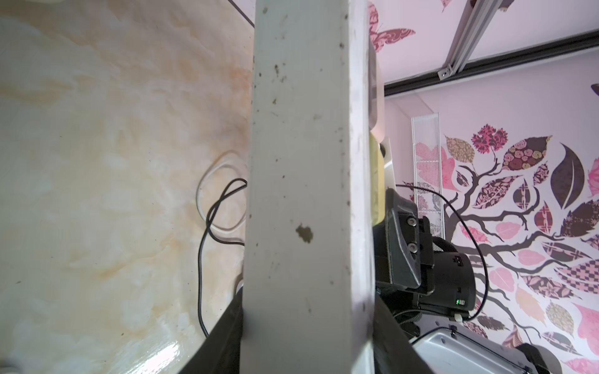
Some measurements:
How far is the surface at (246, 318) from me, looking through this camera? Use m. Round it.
0.07
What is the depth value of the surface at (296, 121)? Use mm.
69
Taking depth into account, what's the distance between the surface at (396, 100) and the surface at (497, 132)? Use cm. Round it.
31
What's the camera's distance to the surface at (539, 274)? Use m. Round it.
0.57
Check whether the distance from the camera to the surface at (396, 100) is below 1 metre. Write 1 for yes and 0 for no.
1
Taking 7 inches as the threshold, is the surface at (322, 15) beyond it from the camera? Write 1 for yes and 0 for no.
0
